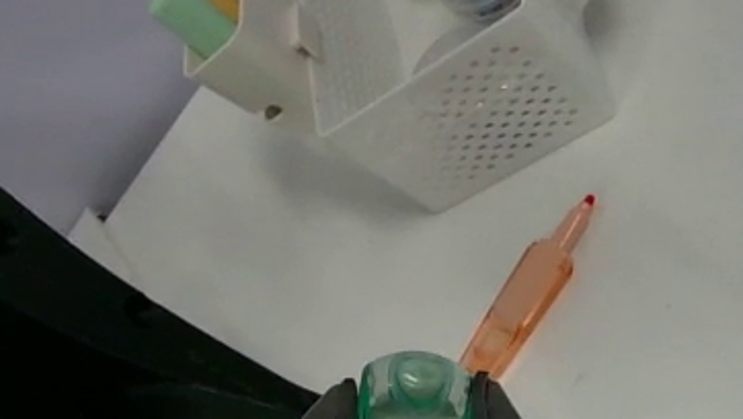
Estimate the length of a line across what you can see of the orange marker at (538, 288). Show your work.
Physical size ≈ 2.6 cm
Endpoints: (512, 271), (555, 299)
Apparent size = √((555 − 512)² + (299 − 271)²) = 51 px
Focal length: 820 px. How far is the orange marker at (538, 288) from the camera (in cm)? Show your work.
Depth = focal length × physical size / apparent size = 820 × 2.6 / 51 = 41.8 cm
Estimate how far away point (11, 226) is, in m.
0.160
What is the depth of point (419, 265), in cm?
46.8
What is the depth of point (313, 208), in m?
0.536
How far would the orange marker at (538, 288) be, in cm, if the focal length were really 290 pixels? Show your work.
Depth = focal length × physical size / apparent size = 290 × 2.6 / 51 = 14.8 cm
